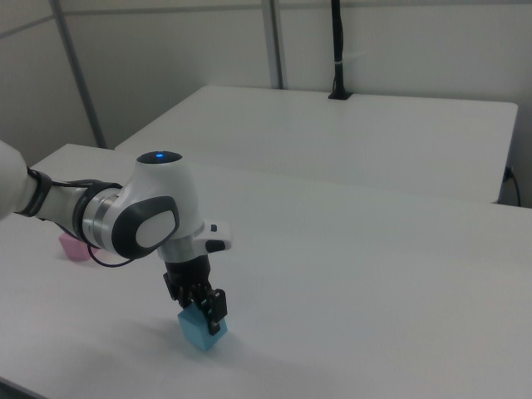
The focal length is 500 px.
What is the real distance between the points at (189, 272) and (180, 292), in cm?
7.7
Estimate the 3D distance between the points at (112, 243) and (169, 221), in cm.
8.9
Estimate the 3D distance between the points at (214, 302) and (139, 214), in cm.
22.7
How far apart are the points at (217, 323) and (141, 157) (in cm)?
33.8
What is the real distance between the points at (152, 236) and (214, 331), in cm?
27.0
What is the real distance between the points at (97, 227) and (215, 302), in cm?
24.8
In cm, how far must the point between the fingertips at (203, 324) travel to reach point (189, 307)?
4.2
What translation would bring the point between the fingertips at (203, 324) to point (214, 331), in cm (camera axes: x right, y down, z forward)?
2.6, 0.3, -3.5
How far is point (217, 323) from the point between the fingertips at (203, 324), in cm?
5.1
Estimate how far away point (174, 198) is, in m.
0.772
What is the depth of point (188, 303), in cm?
95.6
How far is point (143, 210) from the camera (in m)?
0.720
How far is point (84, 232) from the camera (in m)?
0.751
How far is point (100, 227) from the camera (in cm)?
72.1
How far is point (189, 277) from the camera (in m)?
0.851
